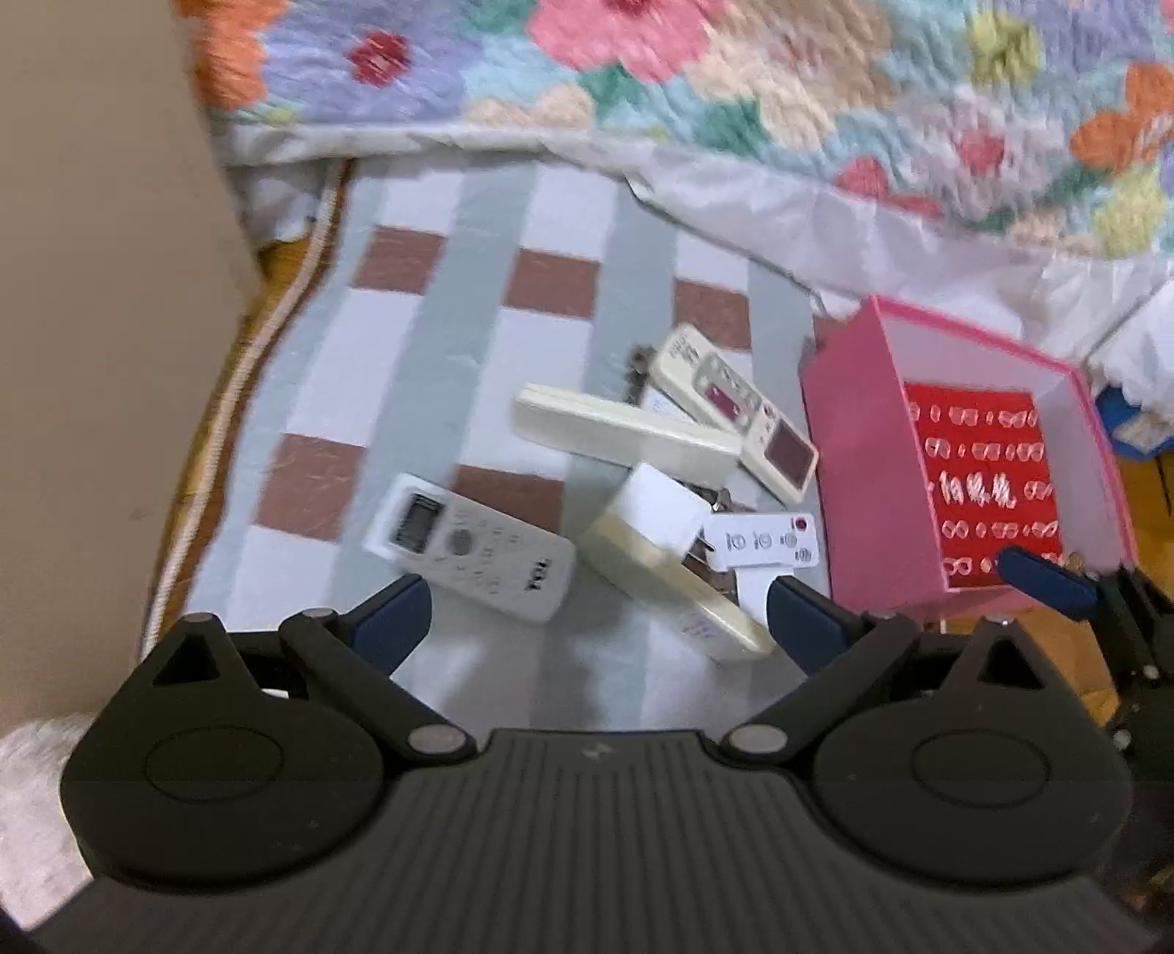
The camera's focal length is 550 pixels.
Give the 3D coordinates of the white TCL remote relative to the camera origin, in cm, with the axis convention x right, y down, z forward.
(-7.1, 5.8, 31.1)
